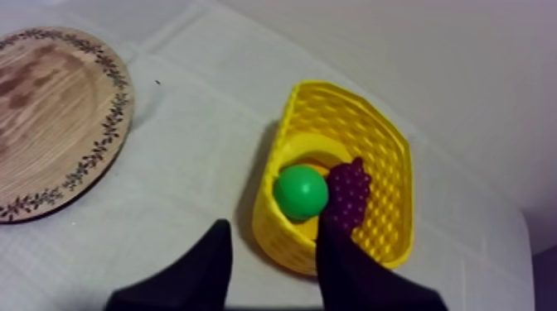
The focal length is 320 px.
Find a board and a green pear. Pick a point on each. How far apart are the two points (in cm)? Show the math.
Board: pixel (50, 116), depth ~ 30.9 cm
Green pear: pixel (301, 192), depth ~ 34.9 cm
Difference in the image plane ~ 31.2 cm
Depth difference = 34.9 - 30.9 = 4.0 cm
Total distance = sqrt(difference in the image plane**2 + depth difference**2) = sqrt(31.2**2 + 4.0**2) = 31.5 cm
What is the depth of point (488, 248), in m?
0.539
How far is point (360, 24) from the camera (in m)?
0.525
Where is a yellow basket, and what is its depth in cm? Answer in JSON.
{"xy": [390, 141], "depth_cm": 41.2}
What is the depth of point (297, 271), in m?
0.334
